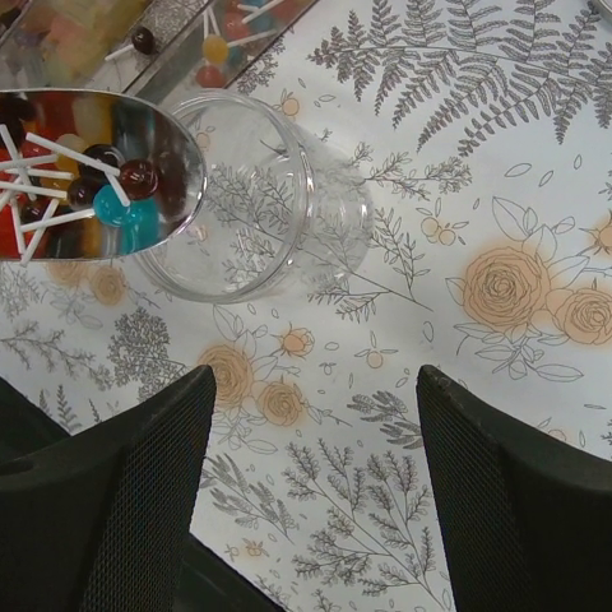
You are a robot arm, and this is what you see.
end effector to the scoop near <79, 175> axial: 7 cm
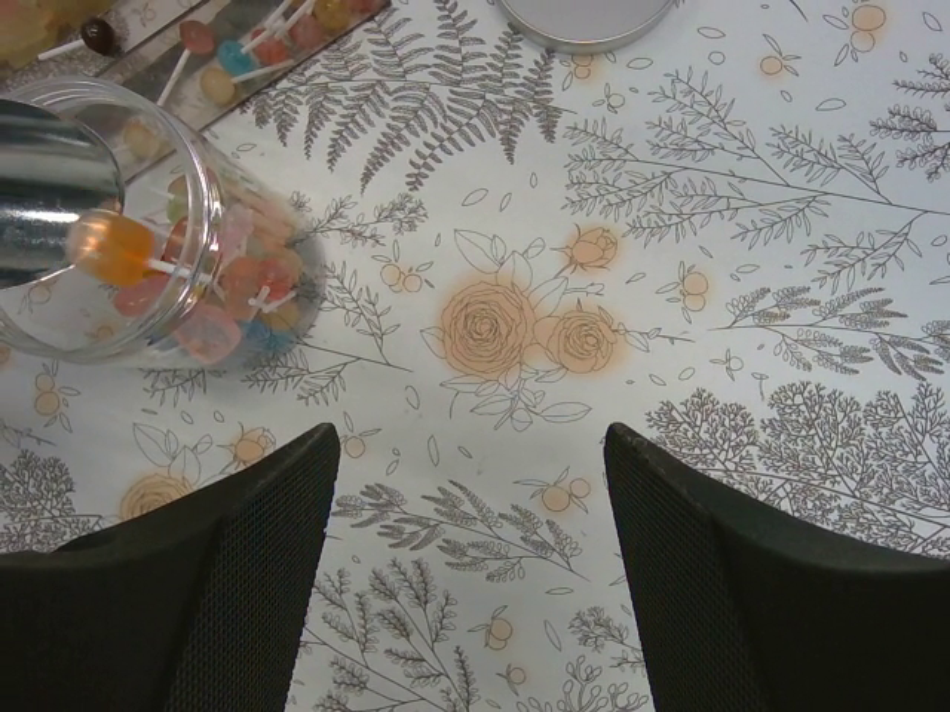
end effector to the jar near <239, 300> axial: 6 cm
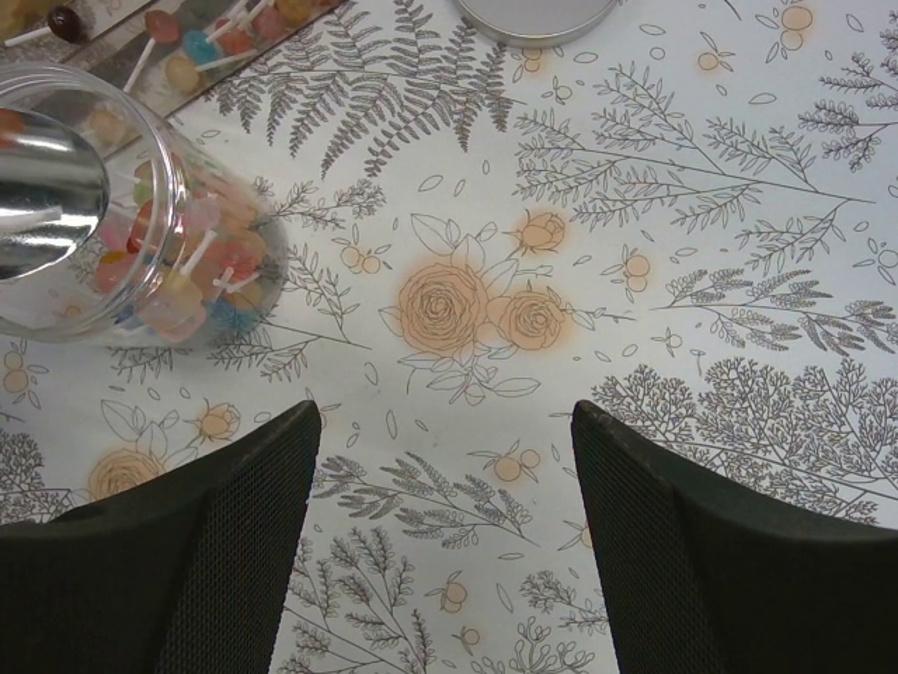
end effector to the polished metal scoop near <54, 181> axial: 6 cm
